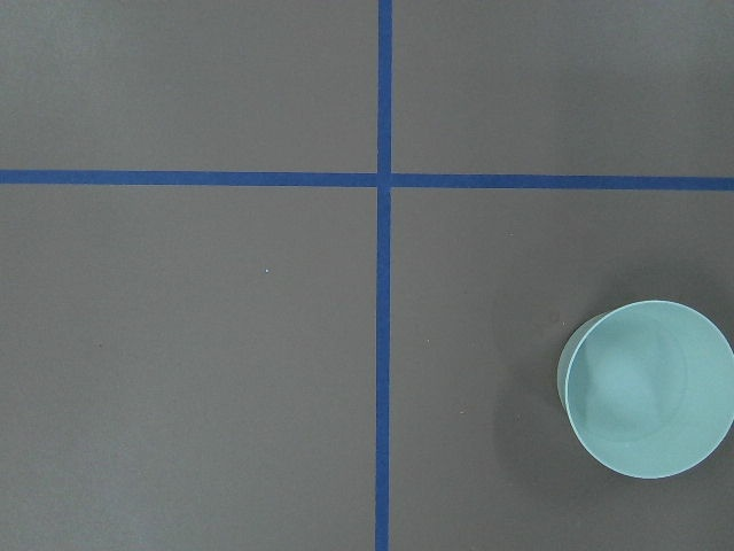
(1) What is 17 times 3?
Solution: 51
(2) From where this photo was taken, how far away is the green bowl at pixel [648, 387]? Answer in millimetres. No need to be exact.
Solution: around 403 millimeters
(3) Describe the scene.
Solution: A pale mint-green cup or bowl, seen from above, sits at the lower right of a plain grey surface. Two blue lines cross on the surface, one running up and down and the other from side to side. The container looks empty.
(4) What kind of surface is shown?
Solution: It is a flat grey surface marked with crossing blue lines.
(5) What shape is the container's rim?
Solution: Round, like a circle
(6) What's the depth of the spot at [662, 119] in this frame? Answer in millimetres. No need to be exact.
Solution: around 399 millimeters
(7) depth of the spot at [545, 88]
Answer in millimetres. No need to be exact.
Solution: around 396 millimeters
